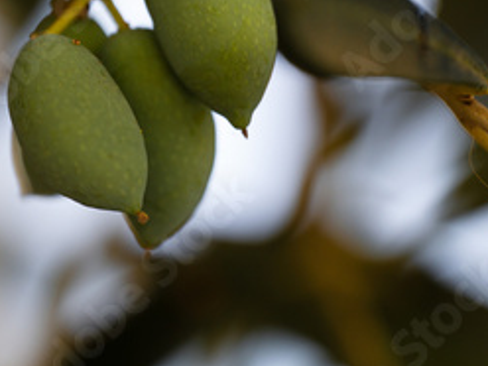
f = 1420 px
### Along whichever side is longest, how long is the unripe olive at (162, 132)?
0.8 inches.

